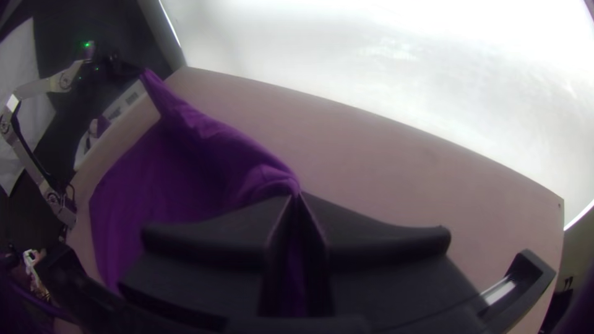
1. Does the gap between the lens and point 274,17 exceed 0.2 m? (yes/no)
yes
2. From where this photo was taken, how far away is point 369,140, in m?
0.309
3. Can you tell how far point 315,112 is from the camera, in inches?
14.8
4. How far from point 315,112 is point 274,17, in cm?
30.0
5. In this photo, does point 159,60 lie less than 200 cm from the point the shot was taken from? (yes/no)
yes
